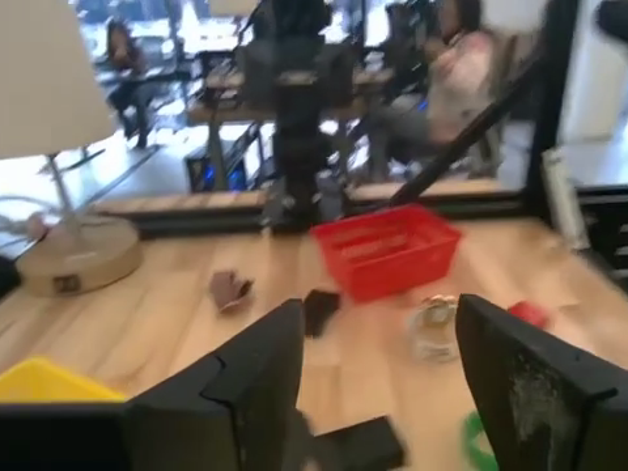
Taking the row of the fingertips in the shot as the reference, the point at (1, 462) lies below it.
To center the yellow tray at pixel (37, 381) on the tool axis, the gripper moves 24.6 cm left and 15.5 cm down.
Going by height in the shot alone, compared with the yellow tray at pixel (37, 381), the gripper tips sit higher.
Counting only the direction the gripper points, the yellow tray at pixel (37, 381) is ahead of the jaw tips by 16.5 cm.
